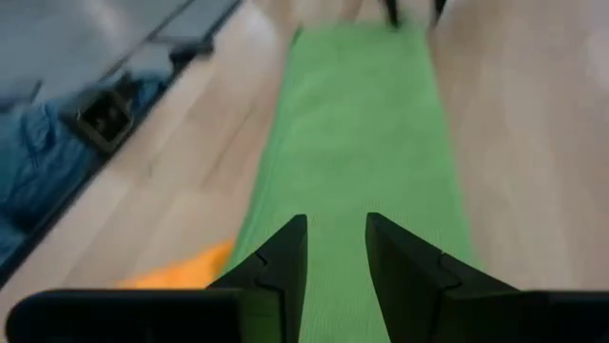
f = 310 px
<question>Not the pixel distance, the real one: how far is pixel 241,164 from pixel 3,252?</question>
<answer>roughly 20.4 cm</answer>
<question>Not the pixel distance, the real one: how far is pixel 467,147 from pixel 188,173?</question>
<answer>roughly 23.5 cm</answer>
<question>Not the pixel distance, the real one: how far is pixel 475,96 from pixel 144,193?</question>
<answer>roughly 30.7 cm</answer>
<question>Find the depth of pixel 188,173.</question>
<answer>Somewhere near 27.1 cm.</answer>
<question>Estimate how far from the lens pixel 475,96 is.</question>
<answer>That's 27.8 cm.</answer>
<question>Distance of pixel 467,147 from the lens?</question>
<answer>That's 24.5 cm.</answer>
